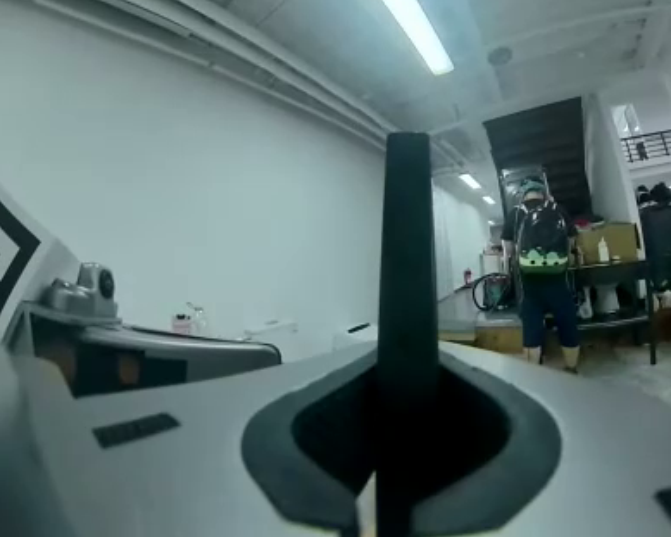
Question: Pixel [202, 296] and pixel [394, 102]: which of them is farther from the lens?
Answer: pixel [394, 102]

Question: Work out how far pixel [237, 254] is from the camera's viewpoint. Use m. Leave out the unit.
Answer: 1.74

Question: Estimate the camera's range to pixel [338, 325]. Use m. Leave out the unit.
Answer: 2.39

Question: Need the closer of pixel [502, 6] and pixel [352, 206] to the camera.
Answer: pixel [502, 6]

